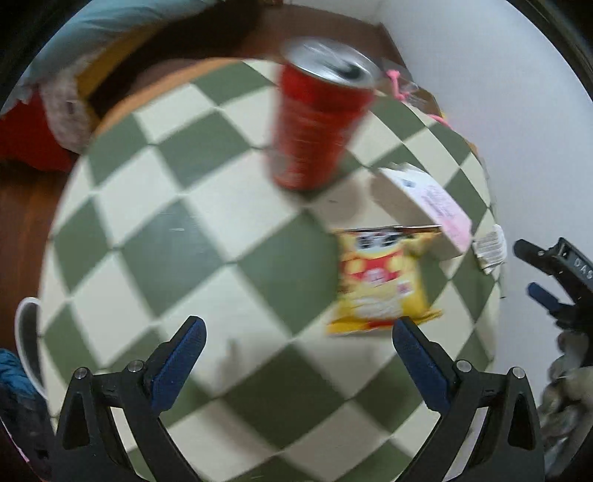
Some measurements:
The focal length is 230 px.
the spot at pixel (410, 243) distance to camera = 141 mm.
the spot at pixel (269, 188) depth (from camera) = 190 mm.
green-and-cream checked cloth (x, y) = (177, 237)
